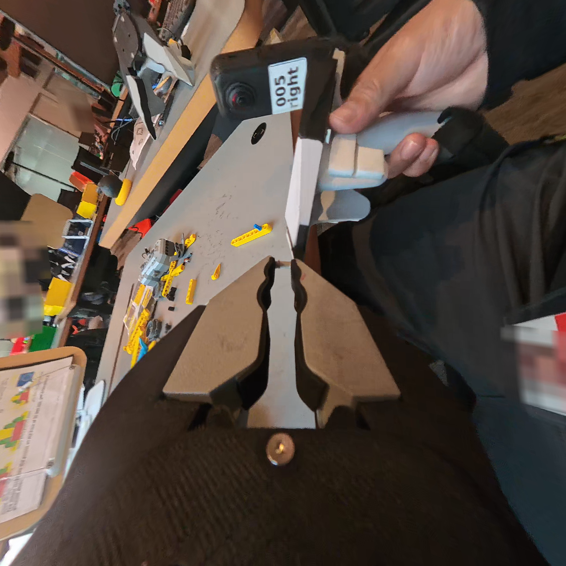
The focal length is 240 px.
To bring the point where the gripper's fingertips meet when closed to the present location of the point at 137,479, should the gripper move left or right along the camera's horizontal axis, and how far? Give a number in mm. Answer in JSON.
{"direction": "left", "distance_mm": 27}

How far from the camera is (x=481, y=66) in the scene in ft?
0.512

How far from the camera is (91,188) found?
203.3cm

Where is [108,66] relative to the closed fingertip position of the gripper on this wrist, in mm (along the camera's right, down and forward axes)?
(-625, -759, 698)

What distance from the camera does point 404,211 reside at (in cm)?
28.2

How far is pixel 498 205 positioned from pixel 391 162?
11.7 centimetres

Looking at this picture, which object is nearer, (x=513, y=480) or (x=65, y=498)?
(x=65, y=498)

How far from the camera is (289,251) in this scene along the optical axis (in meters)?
0.246

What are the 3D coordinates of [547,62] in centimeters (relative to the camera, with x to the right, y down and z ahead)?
(17.6, -14.7, 15.8)

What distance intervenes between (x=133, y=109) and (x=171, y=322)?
829 millimetres

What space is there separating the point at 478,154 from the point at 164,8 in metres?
0.996

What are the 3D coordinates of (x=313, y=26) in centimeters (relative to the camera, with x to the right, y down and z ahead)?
(9.2, -76.6, 70.8)

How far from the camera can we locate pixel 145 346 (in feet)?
1.445

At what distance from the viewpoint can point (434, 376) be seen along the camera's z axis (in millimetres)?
69

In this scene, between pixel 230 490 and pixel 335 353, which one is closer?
pixel 230 490

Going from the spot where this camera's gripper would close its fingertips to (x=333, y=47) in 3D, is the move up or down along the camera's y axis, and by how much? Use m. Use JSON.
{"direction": "up", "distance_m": 0.160}

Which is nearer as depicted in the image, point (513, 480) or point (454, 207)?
point (513, 480)

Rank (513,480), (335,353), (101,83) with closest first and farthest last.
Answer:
1. (335,353)
2. (513,480)
3. (101,83)

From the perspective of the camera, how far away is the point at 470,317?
0.719 ft

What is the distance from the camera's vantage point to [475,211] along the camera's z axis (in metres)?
0.224

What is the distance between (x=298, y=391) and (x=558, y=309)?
0.183 meters

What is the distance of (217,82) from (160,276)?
383mm

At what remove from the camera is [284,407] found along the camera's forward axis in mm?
199

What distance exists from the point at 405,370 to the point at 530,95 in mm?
1106

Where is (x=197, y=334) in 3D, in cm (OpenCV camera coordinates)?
(-2.9, 1.8, 8.2)

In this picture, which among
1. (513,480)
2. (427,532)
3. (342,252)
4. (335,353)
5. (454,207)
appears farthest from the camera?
(342,252)

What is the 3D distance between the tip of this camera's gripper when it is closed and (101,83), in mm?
1153
